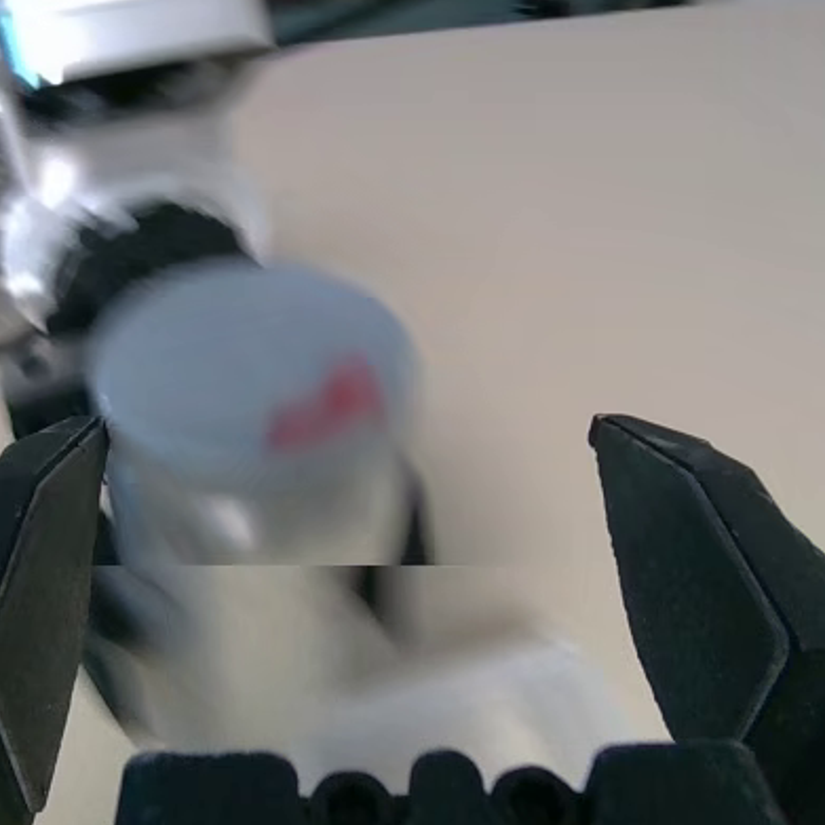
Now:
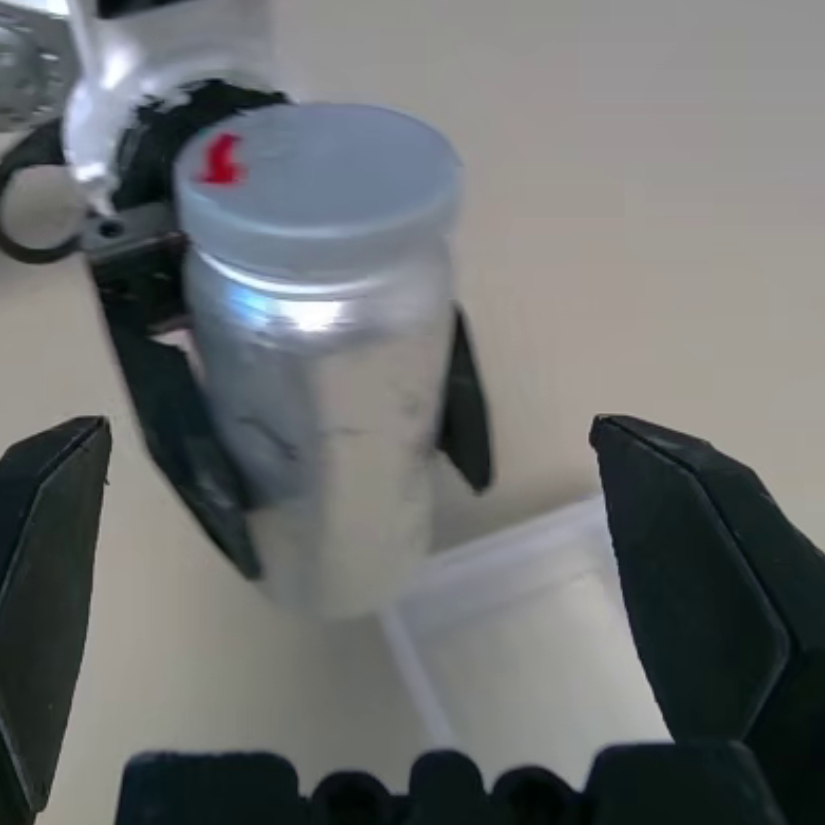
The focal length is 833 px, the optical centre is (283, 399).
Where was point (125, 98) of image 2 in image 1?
[66, 215]
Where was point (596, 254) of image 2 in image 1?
[580, 373]
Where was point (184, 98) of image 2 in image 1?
[131, 223]
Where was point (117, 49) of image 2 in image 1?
[55, 163]
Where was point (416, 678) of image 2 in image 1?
hidden
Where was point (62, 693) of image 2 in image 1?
on the gripper
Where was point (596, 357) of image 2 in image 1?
[570, 485]
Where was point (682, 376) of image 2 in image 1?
hidden
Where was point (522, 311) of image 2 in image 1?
[498, 427]
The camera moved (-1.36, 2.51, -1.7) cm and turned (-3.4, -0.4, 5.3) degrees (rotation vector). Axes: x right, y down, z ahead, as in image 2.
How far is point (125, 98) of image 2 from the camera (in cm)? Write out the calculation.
Same point in image 1: (66, 215)
Lens distortion: small
Without the rotation = (66, 215) rotated by (3.4, 0.4, -5.3) degrees = (51, 184)
Disparity in y = 184 − 98 = 86 px
Pixels from centre = 184 − 399 = -215 px
Depth = (focal length × move down − pixels from centre × move ahead) ÷ disparity = (833 × 2.51 − (-215) × (-1.7)) ÷ 86 = (2090.83 − 365.5) ÷ 86 = 1725.33 ÷ 86 = 20.1 cm
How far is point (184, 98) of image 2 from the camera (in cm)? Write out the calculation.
Same point in image 1: (131, 223)
Lens distortion: small
Without the rotation = (131, 223) rotated by (3.4, 0.4, -5.3) degrees = (117, 186)
Disparity in y = 186 − 98 = 88 px
Pixels from centre = 186 − 399 = -213 px
Depth = (focal length × move down − pixels from centre × move ahead) ÷ disparity = (833 × 2.51 − (-213) × (-1.7)) ÷ 88 = (2090.83 − 362.1) ÷ 88 = 1728.73 ÷ 88 = 19.6 cm
